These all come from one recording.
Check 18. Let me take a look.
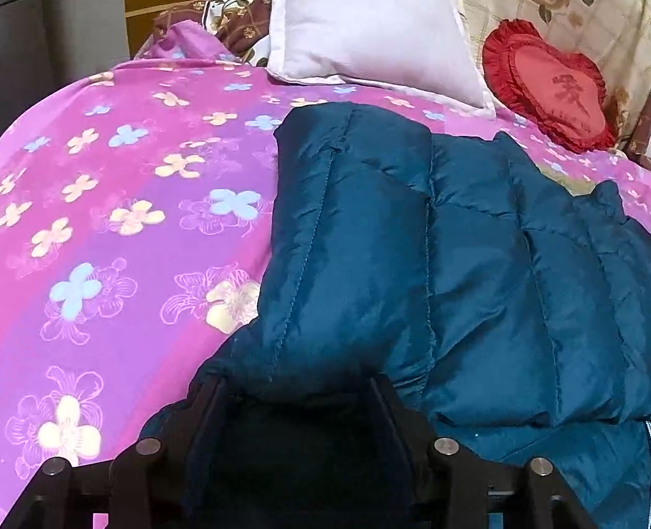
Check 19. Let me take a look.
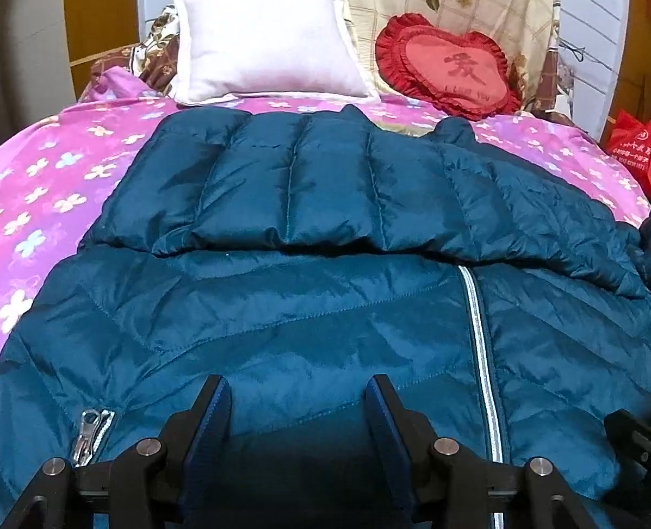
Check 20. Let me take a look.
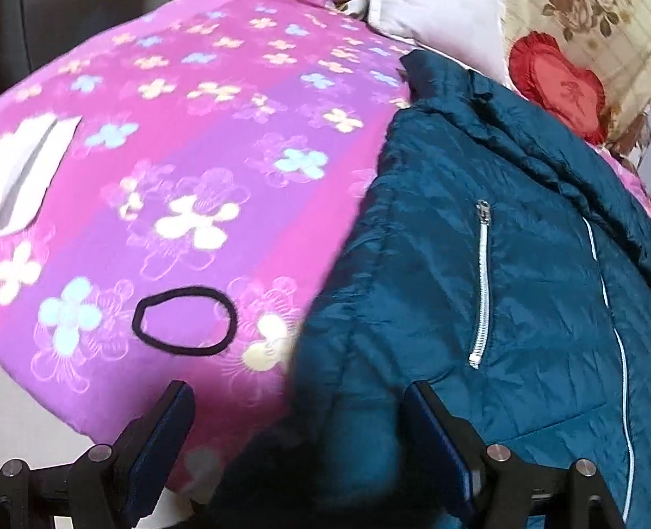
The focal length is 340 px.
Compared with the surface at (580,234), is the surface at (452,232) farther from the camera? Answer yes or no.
no
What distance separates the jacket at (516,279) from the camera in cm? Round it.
20
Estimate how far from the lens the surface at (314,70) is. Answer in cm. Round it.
36
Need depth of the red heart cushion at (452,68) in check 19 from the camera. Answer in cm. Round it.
76
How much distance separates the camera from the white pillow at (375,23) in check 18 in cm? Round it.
45
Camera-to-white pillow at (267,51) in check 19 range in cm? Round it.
57
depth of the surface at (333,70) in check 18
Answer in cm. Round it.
46
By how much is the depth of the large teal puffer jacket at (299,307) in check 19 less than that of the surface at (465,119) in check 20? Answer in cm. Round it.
14
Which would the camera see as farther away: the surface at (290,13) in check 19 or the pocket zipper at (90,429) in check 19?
surface at (290,13) in check 19
